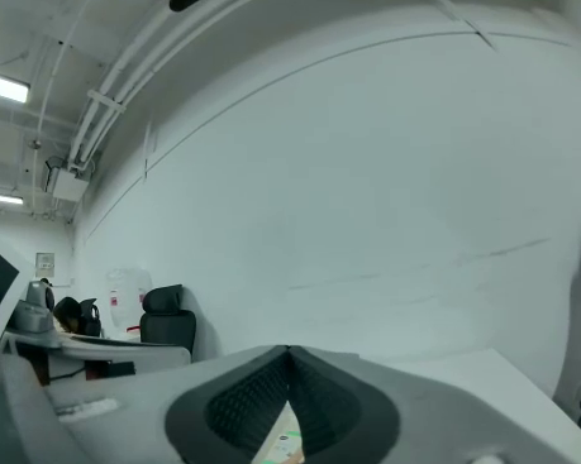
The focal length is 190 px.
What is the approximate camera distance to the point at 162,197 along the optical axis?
122.1 cm

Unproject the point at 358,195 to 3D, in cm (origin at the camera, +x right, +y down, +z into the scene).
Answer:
(25.0, -13.7, 67.9)

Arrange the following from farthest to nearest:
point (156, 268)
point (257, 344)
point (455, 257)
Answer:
point (156, 268) → point (257, 344) → point (455, 257)

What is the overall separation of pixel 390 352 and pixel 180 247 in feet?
3.862

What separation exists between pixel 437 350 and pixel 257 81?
1.587 m

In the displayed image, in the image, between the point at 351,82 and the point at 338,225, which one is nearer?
the point at 338,225

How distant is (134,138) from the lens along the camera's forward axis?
1774mm

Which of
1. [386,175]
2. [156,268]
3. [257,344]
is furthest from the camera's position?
[156,268]

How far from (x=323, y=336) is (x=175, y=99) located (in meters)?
2.228

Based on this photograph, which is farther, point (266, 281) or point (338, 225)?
point (266, 281)

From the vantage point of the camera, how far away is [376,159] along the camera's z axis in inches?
26.42

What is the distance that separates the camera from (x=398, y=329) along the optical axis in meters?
0.546

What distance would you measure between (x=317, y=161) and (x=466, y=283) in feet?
2.337

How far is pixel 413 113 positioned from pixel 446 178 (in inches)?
11.97

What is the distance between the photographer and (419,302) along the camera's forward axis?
0.535m

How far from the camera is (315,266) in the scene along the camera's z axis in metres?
0.703

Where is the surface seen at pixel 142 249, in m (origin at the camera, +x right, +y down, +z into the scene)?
(-1.153, 0.118, 1.265)

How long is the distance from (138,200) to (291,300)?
1600mm

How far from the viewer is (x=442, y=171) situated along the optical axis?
0.566 meters

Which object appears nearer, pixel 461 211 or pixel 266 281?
pixel 461 211

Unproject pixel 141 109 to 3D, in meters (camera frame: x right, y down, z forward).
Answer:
(-1.893, -1.618, 1.879)

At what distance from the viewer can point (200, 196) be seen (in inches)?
40.70

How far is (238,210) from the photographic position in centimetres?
89.5
